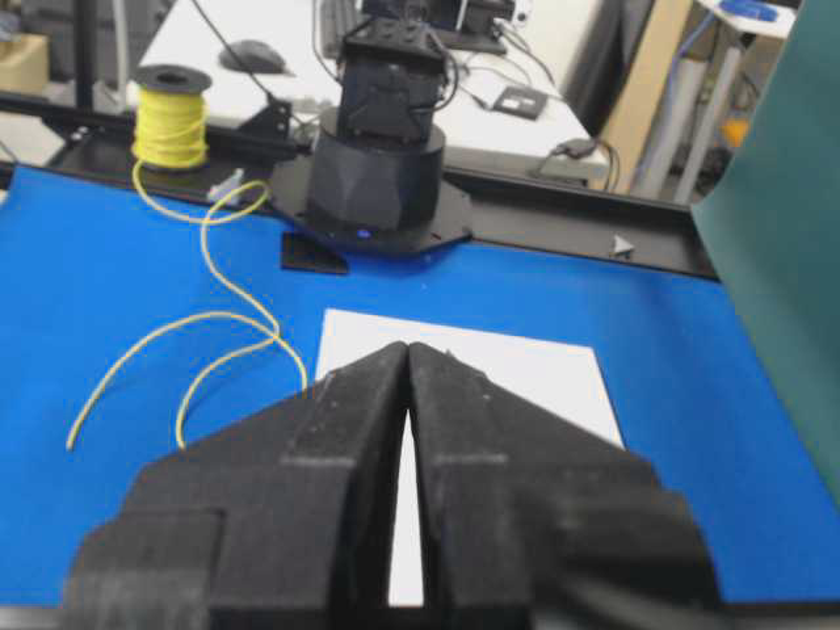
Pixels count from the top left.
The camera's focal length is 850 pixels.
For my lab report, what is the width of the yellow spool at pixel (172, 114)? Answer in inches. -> The yellow spool at pixel (172, 114): about 2.7 inches.
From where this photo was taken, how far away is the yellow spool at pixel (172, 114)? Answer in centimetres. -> Looks like 85.4 centimetres.
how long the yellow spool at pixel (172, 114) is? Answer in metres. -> It measures roughly 0.108 metres.
